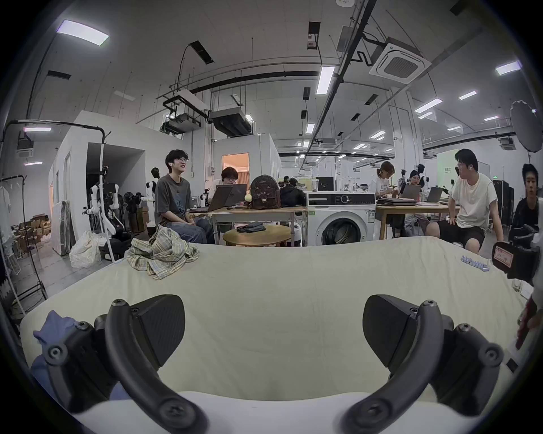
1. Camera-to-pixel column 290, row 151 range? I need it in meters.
7.31
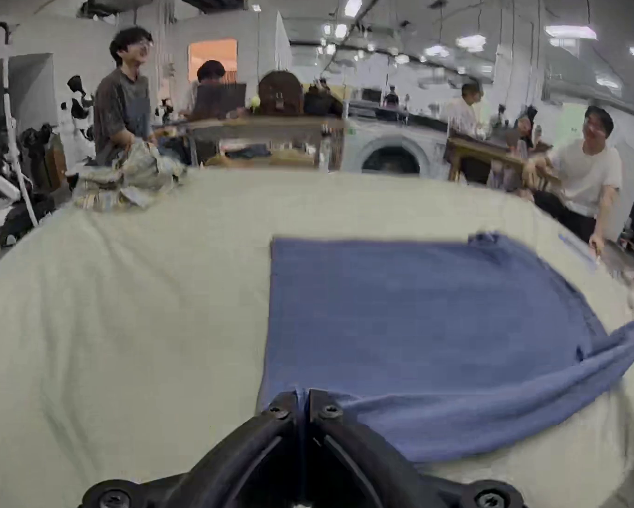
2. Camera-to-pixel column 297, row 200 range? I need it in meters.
0.66
